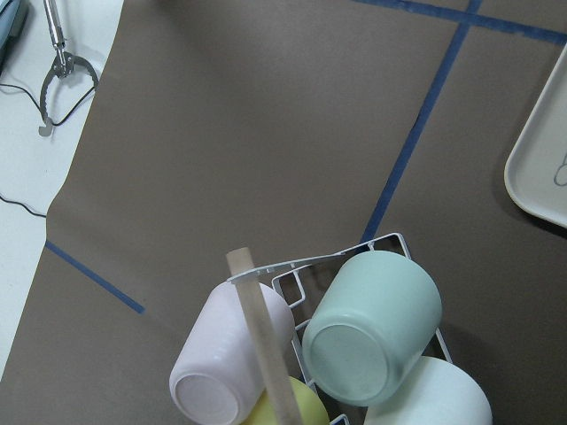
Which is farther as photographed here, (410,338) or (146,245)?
(146,245)

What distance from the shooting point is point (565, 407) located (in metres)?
0.311

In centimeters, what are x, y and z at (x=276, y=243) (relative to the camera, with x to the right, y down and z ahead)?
(-0.7, 2.9, 41.8)

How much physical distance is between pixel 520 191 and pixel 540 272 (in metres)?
0.065

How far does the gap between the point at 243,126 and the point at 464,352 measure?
0.303 meters

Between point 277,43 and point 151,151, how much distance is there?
19.4cm

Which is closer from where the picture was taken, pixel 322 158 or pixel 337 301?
pixel 337 301

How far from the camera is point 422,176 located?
364 mm

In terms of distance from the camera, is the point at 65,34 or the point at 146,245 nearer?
the point at 146,245

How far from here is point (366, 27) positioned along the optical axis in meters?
0.392

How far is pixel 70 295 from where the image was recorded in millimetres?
538

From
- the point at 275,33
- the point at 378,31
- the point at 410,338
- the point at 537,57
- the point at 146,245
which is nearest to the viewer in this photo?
the point at 410,338

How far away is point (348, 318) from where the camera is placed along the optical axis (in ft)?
0.729

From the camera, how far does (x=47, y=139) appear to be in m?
0.726

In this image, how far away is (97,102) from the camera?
0.533 meters

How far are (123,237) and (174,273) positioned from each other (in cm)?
8.7

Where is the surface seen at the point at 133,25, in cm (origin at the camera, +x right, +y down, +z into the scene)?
(-18.8, -23.7, 51.4)

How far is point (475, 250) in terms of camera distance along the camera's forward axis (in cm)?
34.4

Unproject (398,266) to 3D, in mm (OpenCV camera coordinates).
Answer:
(71, 32, 255)

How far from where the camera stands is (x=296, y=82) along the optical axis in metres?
0.419

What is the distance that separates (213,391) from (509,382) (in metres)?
0.235

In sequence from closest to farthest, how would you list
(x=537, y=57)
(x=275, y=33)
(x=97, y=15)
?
(x=537, y=57) → (x=275, y=33) → (x=97, y=15)

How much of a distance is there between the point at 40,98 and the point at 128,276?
442mm
